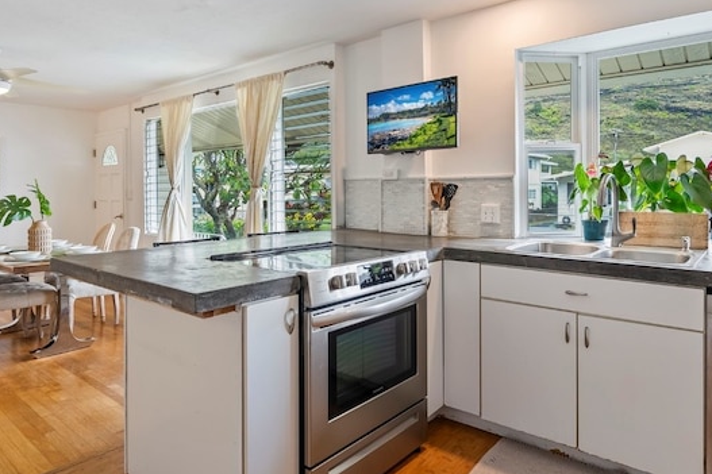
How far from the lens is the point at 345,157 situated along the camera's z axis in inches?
137

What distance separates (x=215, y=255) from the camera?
2058 millimetres

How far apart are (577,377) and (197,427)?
148cm

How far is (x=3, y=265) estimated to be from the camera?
3527 mm

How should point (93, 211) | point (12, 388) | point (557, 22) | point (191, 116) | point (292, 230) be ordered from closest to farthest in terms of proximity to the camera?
point (557, 22), point (12, 388), point (292, 230), point (191, 116), point (93, 211)

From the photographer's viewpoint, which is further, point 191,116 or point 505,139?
point 191,116

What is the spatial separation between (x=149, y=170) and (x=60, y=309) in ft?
7.23

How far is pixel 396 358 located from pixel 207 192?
3.42 m

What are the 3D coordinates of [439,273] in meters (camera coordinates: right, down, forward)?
(0.42, 0.18, 2.31)

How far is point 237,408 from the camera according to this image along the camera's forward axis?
148 centimetres

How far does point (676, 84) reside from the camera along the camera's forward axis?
7.81 feet

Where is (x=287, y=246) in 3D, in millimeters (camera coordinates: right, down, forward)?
(-352, 47, 2436)

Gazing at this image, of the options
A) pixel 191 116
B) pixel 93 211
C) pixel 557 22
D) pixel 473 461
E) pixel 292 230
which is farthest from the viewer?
pixel 93 211

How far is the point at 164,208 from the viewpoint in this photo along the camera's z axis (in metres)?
5.06

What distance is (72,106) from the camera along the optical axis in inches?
239

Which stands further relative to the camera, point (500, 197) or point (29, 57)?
point (29, 57)

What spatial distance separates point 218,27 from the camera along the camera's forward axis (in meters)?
3.16

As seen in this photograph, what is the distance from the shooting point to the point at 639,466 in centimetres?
177

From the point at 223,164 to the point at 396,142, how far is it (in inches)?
90.1

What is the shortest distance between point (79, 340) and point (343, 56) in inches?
118

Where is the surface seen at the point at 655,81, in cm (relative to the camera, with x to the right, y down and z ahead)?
(166, -86, 244)

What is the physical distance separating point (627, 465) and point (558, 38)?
2.09 meters

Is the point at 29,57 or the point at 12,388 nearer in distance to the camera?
the point at 12,388
